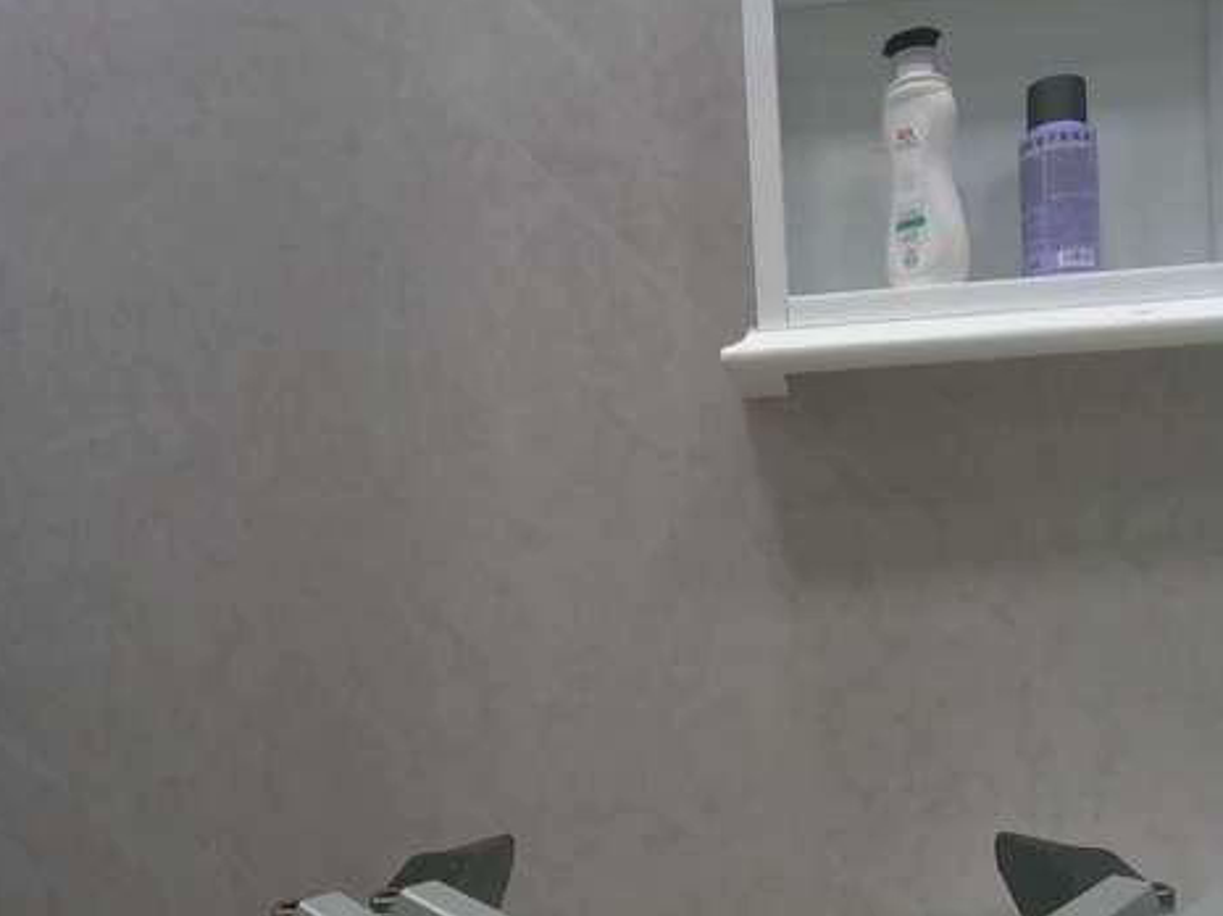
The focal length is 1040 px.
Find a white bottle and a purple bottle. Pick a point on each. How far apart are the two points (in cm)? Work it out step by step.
White bottle: pixel (919, 122), depth: about 57.7 cm
Purple bottle: pixel (1058, 148), depth: about 58.8 cm
Difference in the image plane: about 8.3 cm
Depth difference = 58.8 - 57.7 = 1.1 cm
Straight-line distance = sqrt(difference in the image plane^2 + depth difference^2) = sqrt(8.3^2 + 1.1^2) = 8.4 cm
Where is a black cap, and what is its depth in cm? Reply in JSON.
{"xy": [1058, 96], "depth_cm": 59.0}
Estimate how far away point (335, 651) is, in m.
0.74
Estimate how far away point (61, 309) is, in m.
0.74
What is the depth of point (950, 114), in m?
0.58
